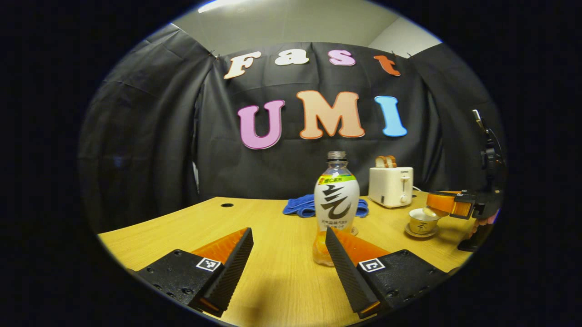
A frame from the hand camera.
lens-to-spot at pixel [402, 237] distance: 214 mm
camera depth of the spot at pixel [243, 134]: 777 mm
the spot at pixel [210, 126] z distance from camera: 711 mm
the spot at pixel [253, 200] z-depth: 690 mm
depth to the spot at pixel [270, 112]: 746 mm
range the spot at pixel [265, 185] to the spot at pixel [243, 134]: 355 mm
